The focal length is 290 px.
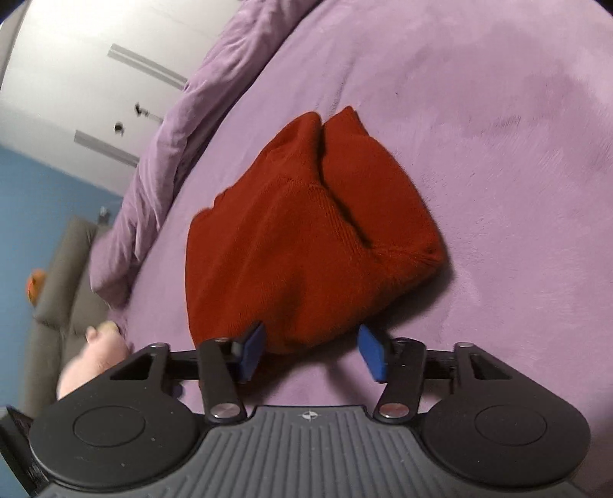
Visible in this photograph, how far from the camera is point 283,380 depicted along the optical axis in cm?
20.4

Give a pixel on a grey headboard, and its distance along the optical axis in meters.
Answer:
(65, 276), 1.232 meters

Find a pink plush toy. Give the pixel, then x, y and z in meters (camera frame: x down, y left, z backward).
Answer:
(96, 356), at (0.278, 0.610, -0.612)

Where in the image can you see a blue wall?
(42, 199)

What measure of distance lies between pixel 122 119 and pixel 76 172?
0.70 m

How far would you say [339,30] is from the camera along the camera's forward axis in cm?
34.9

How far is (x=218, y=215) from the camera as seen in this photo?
0.31m

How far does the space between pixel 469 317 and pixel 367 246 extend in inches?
2.49

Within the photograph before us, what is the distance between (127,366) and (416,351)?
9.2 centimetres

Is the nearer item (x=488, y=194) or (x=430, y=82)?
(x=488, y=194)

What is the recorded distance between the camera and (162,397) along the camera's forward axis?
0.06 meters

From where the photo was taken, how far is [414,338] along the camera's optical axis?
0.456ft

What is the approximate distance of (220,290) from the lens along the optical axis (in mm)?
224

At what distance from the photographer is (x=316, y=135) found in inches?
9.25

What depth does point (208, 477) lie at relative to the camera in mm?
37

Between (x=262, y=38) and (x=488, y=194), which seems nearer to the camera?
(x=488, y=194)

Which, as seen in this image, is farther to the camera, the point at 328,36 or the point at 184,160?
the point at 184,160

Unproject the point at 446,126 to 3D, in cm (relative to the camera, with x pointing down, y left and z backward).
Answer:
(-9.0, -9.2, -16.2)

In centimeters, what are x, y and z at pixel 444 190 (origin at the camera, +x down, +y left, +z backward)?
(-4.1, -7.9, -15.2)

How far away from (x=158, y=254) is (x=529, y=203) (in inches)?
36.27
